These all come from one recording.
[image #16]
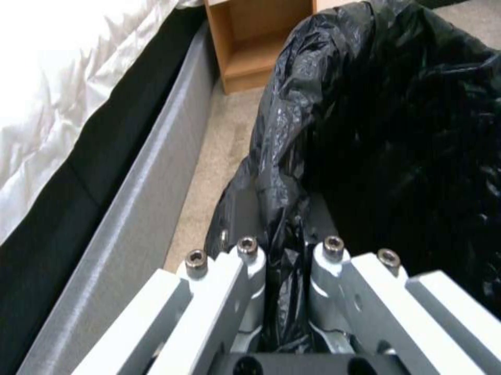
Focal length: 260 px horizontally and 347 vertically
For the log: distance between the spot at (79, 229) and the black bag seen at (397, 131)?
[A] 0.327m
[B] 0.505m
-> [B] 0.505m
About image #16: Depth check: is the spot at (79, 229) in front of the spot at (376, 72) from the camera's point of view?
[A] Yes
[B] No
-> [B] No
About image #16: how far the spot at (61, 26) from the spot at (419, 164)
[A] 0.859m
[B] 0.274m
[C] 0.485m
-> [C] 0.485m
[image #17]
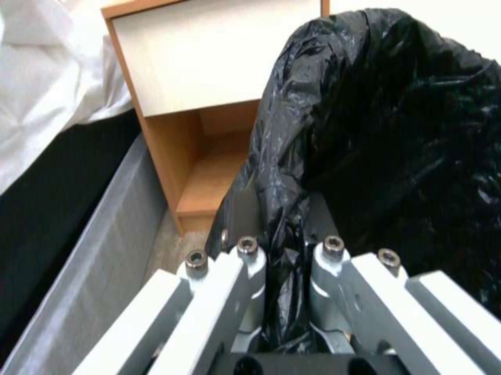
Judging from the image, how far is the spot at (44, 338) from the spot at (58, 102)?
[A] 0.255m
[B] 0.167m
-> [A] 0.255m
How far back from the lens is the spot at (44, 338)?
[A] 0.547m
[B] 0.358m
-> [B] 0.358m
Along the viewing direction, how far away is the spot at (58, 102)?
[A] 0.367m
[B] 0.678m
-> [A] 0.367m
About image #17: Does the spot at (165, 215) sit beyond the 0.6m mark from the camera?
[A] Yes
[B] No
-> [A] Yes
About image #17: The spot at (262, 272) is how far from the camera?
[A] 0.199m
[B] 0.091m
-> [B] 0.091m
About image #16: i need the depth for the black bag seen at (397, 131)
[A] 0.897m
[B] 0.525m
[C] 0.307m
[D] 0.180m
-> [D] 0.180m
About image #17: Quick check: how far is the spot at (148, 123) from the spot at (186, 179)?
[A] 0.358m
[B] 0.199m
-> [B] 0.199m
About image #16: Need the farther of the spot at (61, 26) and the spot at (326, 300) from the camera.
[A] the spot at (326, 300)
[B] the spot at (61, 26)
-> [B] the spot at (61, 26)
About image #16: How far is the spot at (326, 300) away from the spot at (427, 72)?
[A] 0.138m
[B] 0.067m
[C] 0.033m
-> [A] 0.138m
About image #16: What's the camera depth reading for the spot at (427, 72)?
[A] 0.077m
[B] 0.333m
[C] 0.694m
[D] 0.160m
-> [D] 0.160m
